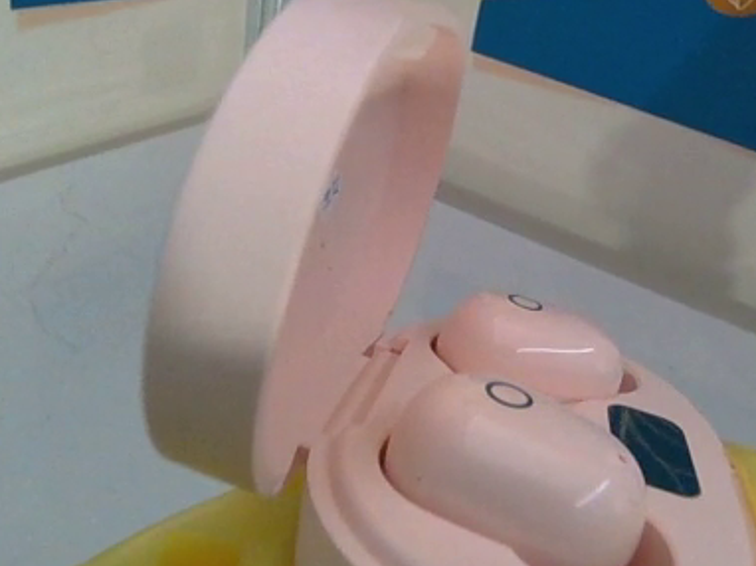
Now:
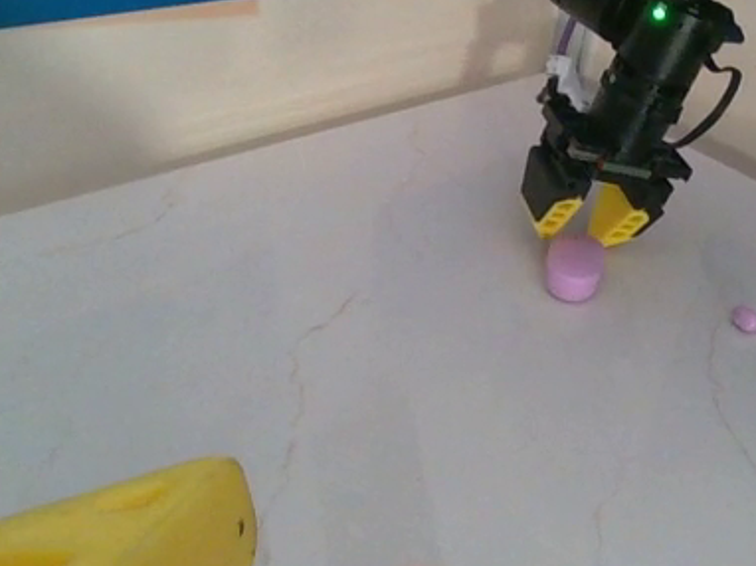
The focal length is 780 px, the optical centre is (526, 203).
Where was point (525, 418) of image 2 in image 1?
hidden
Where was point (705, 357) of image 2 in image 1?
hidden
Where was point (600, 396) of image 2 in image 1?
hidden
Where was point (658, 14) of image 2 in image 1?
hidden
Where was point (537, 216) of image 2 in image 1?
hidden
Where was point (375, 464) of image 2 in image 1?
out of view
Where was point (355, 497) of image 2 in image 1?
out of view
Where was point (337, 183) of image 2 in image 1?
out of view
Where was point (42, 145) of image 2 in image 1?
out of view
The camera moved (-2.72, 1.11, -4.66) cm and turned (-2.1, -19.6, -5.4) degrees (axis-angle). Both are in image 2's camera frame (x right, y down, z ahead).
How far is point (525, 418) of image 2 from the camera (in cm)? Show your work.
Same point in image 1: hidden, so can't triangulate
Estimated depth ≈ 45.7 cm
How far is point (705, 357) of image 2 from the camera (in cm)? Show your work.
Same point in image 1: hidden, so can't triangulate
Estimated depth ≈ 52.4 cm
